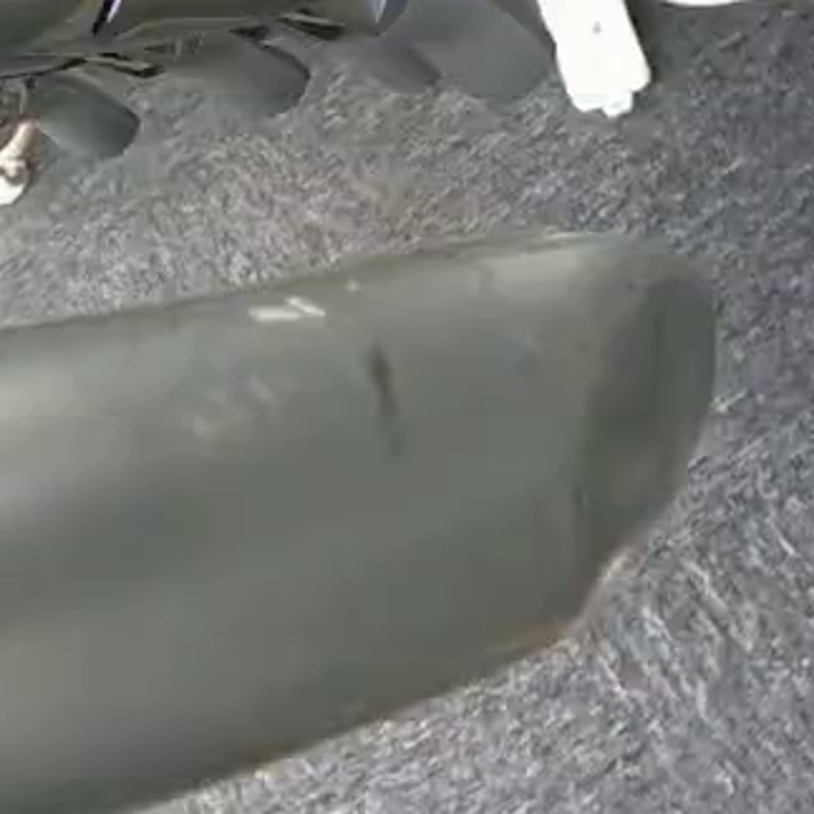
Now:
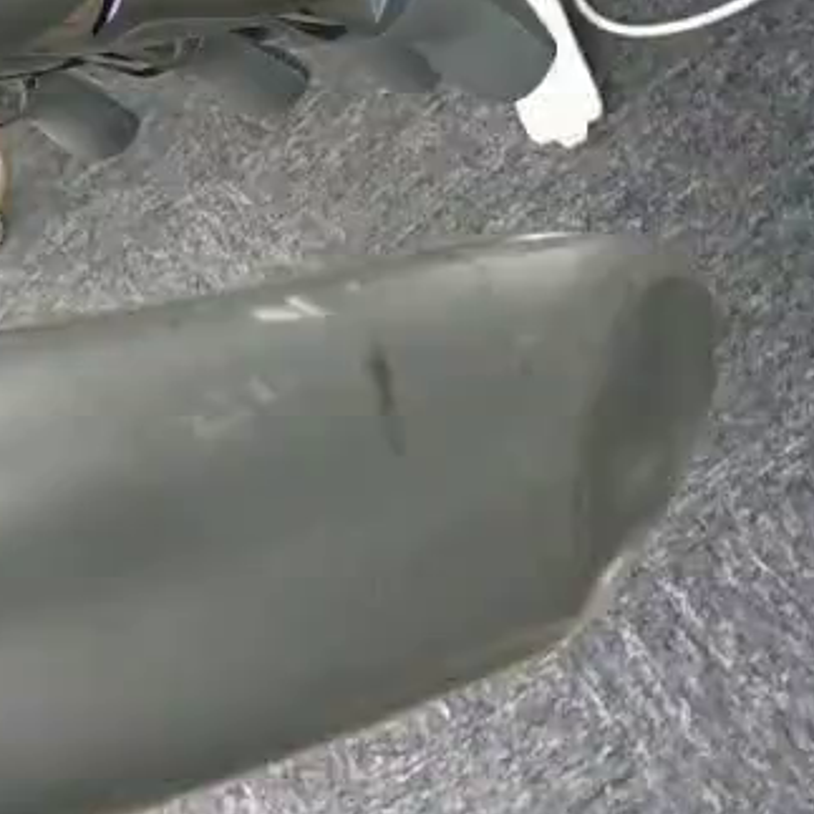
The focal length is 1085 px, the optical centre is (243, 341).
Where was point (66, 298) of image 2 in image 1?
[91, 248]
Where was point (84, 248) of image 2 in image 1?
[111, 198]
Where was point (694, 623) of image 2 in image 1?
[716, 604]
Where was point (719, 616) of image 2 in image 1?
[742, 597]
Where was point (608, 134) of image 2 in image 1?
[654, 105]
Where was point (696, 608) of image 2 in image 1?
[719, 589]
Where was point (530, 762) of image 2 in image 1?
[541, 734]
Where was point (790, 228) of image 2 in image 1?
out of view
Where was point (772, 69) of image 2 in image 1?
out of view
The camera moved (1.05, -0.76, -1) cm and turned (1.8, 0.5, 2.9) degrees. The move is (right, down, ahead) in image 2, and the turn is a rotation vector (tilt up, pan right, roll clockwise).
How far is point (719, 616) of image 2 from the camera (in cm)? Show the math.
Match in image 1: (742, 597)
Lens distortion: small
With the camera's turn undone = (742, 597) rotated by (-1.8, -0.5, -2.9) degrees = (747, 607)
Shift in x = 747 - 719 = 28 px
Pixels from centre = 747 - 243 = 504 px
Depth = (focal length * move right - pixels from centre * move ahead) / shift = (1085 * 1.05 - 504 * (-1)) / 28 = (1139.25 - (-504)) / 28 = 1643.25 / 28 = 58.7 cm
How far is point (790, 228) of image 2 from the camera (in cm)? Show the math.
Match in image 1: out of view, so can't triangulate
Depth ~ 66.9 cm
